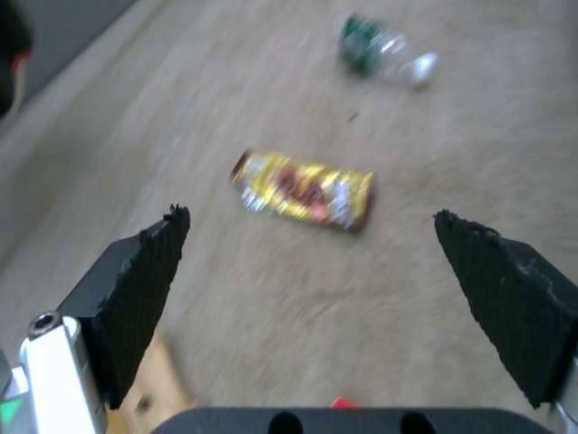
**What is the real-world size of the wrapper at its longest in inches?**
roughly 8.5 inches

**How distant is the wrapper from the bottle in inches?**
roughly 9.1 inches

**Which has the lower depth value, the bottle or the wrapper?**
the wrapper

